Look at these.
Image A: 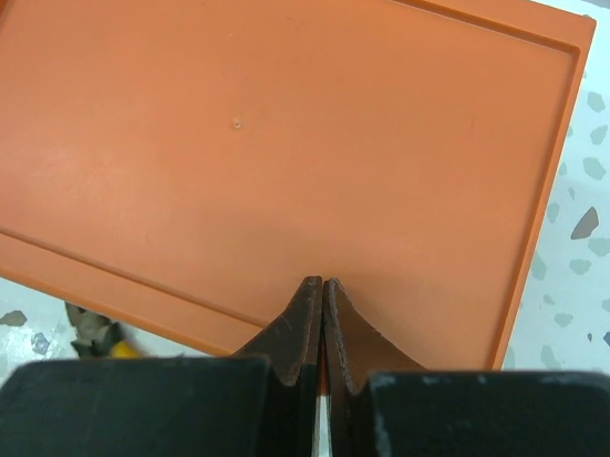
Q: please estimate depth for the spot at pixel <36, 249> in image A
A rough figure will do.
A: About 16 cm
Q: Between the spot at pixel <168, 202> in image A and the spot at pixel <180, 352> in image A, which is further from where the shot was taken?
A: The spot at pixel <180, 352> in image A
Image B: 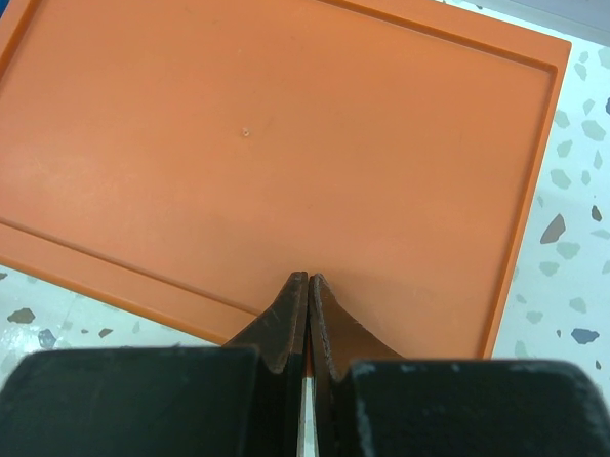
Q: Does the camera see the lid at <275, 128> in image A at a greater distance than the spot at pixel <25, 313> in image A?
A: No
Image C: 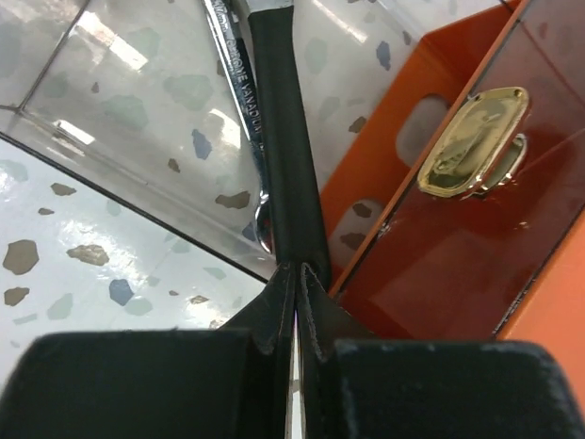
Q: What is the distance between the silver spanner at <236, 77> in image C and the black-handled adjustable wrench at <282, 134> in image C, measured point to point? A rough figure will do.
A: About 5 cm
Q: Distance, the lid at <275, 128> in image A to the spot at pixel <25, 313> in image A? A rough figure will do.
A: About 25 cm
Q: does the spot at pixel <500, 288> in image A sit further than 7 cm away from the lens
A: Yes
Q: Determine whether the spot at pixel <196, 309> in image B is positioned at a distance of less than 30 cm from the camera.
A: Yes
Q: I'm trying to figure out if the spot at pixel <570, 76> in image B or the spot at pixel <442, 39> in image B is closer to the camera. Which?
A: The spot at pixel <442, 39> in image B
